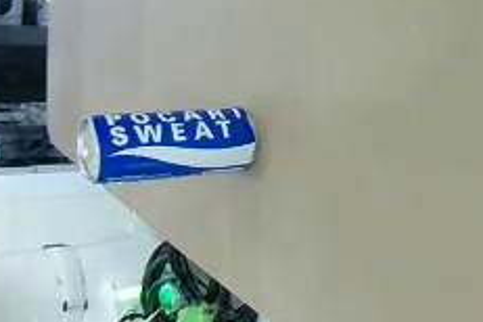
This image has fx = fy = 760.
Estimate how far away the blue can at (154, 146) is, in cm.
53.8
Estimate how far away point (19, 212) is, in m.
1.642
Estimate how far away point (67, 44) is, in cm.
105.0
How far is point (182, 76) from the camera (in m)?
0.675
